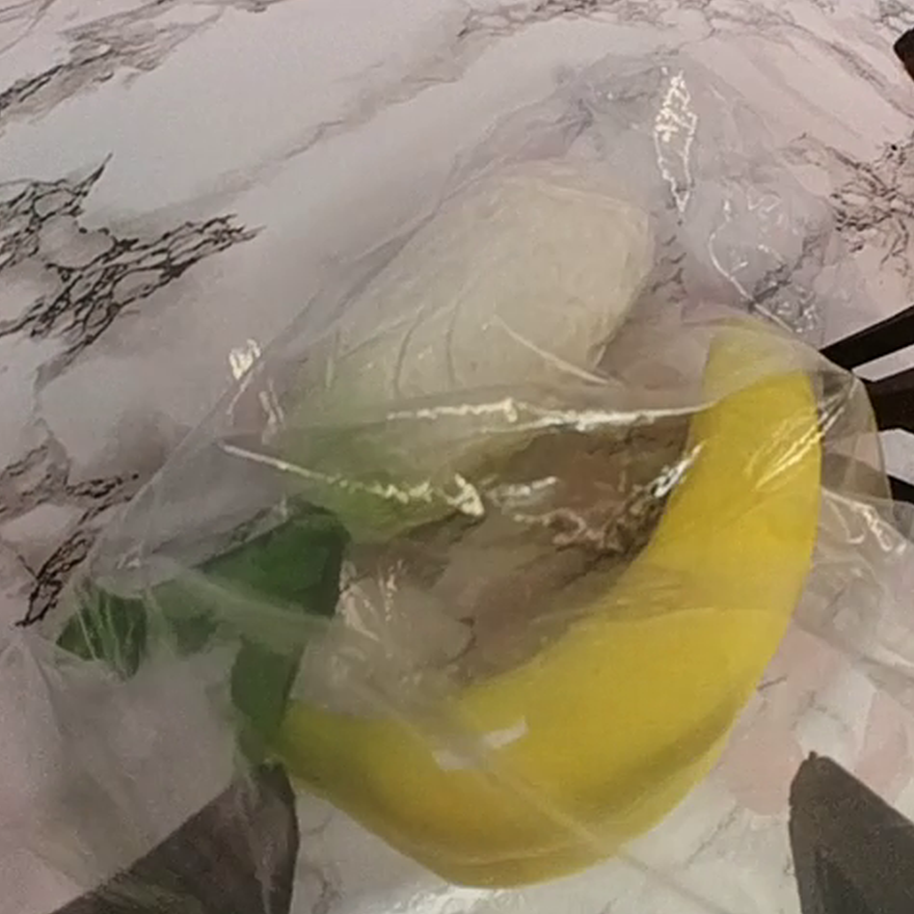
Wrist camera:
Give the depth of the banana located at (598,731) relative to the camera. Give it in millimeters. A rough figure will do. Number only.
110
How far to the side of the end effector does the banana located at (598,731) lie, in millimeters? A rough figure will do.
right by 10
